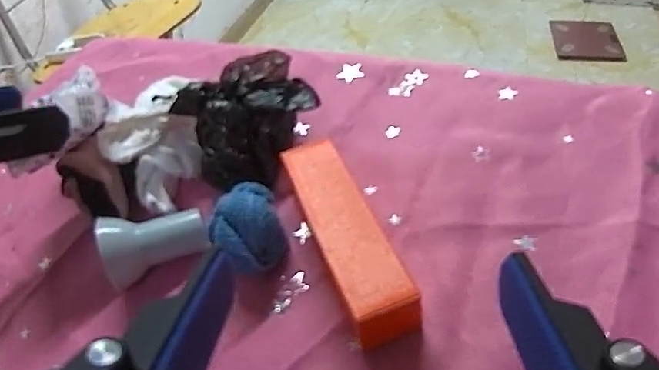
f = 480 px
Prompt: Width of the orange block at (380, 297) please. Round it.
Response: About 2 cm

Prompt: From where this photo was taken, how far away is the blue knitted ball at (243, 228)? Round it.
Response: About 18 cm

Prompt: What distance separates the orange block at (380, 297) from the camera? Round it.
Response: About 15 cm

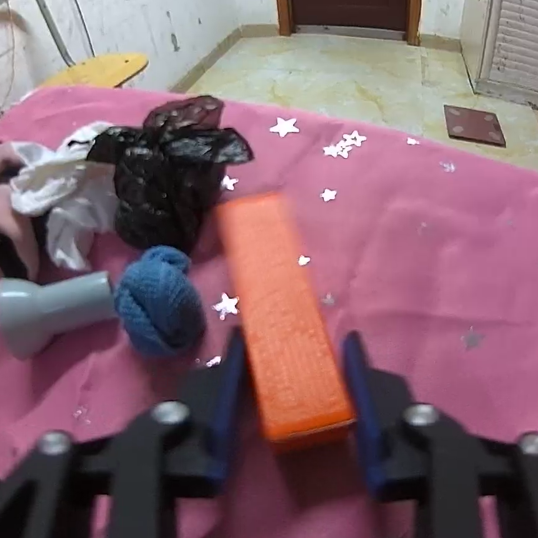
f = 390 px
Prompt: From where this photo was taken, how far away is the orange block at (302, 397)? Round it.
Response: About 10 cm

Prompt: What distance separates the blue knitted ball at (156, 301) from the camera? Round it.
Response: About 12 cm

